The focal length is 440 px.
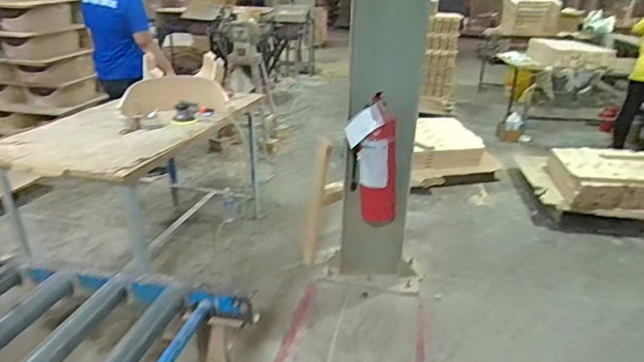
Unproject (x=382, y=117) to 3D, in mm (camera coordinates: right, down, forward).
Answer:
(235, -249, 1731)

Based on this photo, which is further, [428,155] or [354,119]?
[428,155]

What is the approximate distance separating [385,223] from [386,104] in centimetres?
54.9

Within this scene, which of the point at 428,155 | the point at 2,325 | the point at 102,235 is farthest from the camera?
the point at 428,155

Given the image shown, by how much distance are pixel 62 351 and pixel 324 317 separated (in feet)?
3.698

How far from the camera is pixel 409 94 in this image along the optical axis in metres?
1.701

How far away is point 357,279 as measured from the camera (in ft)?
7.000

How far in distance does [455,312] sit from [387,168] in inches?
26.37

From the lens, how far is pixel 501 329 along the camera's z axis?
69.90 inches

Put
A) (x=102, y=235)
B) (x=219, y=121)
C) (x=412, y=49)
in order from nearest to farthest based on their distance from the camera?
(x=412, y=49), (x=219, y=121), (x=102, y=235)

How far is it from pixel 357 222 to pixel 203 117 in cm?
84.0

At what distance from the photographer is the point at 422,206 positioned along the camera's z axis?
2764 mm

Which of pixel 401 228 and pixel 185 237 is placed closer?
pixel 401 228

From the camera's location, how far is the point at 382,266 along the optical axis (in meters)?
2.135

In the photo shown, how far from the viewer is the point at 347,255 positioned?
2.130 meters

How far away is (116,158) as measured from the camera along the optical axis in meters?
1.479

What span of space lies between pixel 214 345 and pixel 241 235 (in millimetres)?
1444

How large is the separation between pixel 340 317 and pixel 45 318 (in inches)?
47.39

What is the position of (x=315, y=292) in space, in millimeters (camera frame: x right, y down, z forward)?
(-28, 508, 2025)

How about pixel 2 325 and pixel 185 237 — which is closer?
pixel 2 325

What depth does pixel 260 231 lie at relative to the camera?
8.386 ft

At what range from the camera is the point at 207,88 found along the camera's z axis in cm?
202.4

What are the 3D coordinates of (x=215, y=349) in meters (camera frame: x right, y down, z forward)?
(-0.269, 0.427, 1.126)
